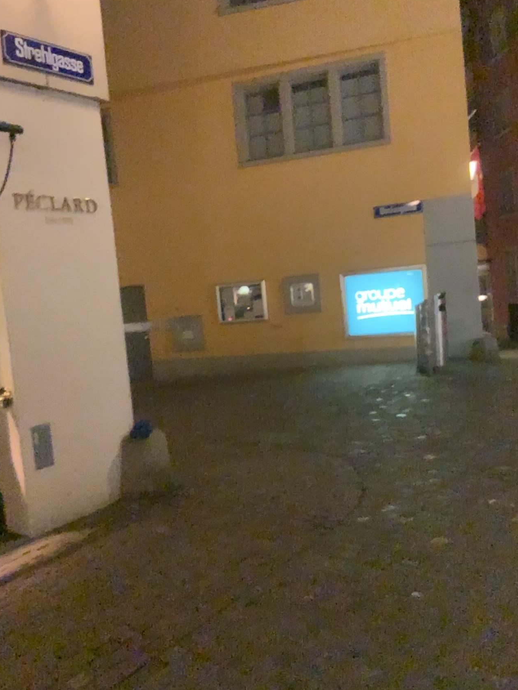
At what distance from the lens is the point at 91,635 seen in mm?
3093

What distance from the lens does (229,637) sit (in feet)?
9.63

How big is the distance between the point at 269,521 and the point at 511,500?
1551 millimetres

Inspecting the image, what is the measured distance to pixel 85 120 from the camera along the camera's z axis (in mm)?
4861

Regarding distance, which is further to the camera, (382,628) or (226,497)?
(226,497)

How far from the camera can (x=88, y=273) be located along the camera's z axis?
15.9ft

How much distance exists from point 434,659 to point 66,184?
3.80 m

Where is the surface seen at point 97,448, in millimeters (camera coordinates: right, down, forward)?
(-1200, 766, 4905)

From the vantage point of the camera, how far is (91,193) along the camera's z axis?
4865mm

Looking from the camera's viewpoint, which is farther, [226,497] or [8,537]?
[226,497]

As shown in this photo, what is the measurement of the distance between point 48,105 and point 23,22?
1.78ft

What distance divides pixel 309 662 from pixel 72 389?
276 centimetres

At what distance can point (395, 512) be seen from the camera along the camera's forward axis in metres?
4.23

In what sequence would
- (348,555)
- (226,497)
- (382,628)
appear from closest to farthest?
(382,628), (348,555), (226,497)

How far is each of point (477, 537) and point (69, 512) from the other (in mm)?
2736

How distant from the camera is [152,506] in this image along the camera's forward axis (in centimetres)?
477

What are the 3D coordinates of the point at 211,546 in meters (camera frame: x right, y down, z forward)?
(-0.29, 1.21, 4.00)

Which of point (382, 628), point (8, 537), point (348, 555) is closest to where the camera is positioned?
point (382, 628)

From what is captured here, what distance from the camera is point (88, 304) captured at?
192 inches

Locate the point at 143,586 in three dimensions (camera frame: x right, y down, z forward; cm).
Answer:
(-62, 128, 354)

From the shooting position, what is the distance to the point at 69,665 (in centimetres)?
287

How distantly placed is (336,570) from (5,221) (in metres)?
3.03
